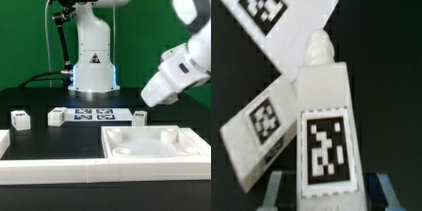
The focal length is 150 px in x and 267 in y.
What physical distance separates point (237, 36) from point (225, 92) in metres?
0.048

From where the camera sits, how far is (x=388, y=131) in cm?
20.0

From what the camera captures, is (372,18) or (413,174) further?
(372,18)

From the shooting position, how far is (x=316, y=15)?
9.08 inches

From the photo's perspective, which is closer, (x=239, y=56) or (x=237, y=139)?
(x=237, y=139)

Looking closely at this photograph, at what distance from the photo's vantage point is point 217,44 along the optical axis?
0.177m

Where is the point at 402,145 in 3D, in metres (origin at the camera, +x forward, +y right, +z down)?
(0.199, 0.113, 0.031)

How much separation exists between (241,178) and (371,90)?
174mm

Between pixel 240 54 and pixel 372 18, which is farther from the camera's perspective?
pixel 372 18

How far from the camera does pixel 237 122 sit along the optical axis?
129mm

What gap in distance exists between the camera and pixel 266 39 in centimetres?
19.7

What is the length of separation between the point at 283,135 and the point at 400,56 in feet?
0.706

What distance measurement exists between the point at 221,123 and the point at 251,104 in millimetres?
41

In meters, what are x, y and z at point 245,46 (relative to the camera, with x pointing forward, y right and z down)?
(0.186, -0.090, -0.040)

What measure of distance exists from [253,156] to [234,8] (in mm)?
135

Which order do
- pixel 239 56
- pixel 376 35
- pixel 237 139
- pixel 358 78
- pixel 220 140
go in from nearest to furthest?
pixel 237 139 < pixel 220 140 < pixel 239 56 < pixel 358 78 < pixel 376 35

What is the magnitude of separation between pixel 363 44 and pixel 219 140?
0.677 ft

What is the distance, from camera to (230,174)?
0.461ft

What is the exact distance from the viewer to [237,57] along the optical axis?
7.04 inches

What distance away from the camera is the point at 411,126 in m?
0.212

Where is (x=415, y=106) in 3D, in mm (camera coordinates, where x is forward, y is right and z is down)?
(226, 148, 3)

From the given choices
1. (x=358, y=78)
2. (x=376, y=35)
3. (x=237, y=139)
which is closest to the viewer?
(x=237, y=139)

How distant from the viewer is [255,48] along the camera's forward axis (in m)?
0.188
